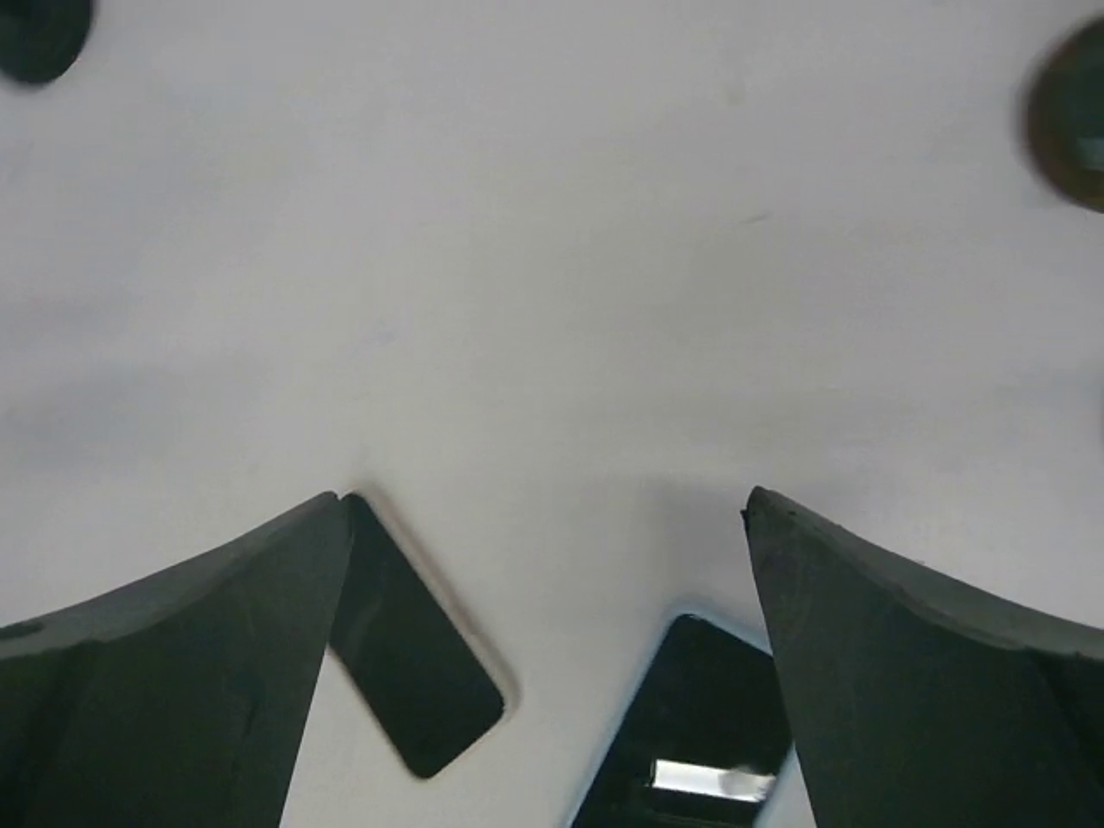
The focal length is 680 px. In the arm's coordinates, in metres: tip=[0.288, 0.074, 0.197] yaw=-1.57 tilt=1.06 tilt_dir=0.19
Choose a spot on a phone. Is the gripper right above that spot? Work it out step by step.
Phone: at (435, 699)
Where the gripper would land: (674, 512)
Gap right in the picture: about -0.121 m
Gap up in the picture: about -0.094 m
Picture right, in the arm's axes = (cos(yaw), sin(yaw)) = (cos(-1.57), sin(-1.57)) = (0.001, -1.000)
Picture up, in the arm's axes = (-sin(yaw), cos(yaw)) = (1.000, 0.001)
Move = gap right * picture right + gap up * picture up = -0.121 * (0.001, -1.000) + (-0.094) * (1.000, 0.001) = (-0.094, 0.121) m
Goal = tip + move = (0.288, 0.074) + (-0.094, 0.121) = (0.194, 0.195) m
Length of the move = sqrt((-0.094)^2 + 0.121^2) = 0.153 m
Lined up (within 0.02 m)? 0.153 >= 0.02, so no
